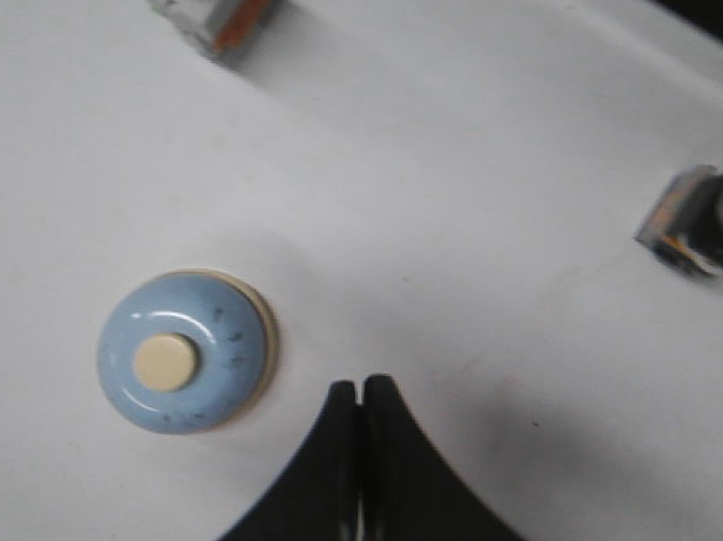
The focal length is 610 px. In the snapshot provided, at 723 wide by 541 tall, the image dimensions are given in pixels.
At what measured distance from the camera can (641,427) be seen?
0.248 metres

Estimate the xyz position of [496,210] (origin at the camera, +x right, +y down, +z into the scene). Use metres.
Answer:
(0.054, -0.024, 0.246)

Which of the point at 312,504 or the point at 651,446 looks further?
the point at 651,446

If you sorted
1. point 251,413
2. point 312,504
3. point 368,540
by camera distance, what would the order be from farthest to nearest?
point 251,413
point 368,540
point 312,504

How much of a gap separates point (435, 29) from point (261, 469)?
18.8 centimetres

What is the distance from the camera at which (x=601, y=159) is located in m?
0.247

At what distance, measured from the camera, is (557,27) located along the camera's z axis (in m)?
0.248

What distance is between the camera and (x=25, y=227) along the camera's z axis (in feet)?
0.777

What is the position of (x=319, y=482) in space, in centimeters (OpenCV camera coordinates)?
(-0.5, 2.7, 7.8)

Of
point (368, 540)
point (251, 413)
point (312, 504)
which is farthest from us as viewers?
point (251, 413)

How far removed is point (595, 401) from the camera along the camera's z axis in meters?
0.247

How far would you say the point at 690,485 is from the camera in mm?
249

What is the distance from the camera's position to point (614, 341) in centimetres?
24.8

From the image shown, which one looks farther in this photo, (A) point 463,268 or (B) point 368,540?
(A) point 463,268

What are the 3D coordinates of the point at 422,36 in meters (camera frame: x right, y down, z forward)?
(0.025, -0.094, 0.246)

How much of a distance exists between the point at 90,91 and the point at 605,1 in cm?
20.9

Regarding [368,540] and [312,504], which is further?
[368,540]

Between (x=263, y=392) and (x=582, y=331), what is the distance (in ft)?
0.423

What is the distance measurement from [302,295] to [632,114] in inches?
5.97

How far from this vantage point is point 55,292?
237 millimetres

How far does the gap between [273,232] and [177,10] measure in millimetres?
86

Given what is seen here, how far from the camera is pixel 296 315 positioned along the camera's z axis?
0.241 meters

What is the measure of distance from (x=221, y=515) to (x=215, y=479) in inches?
0.55
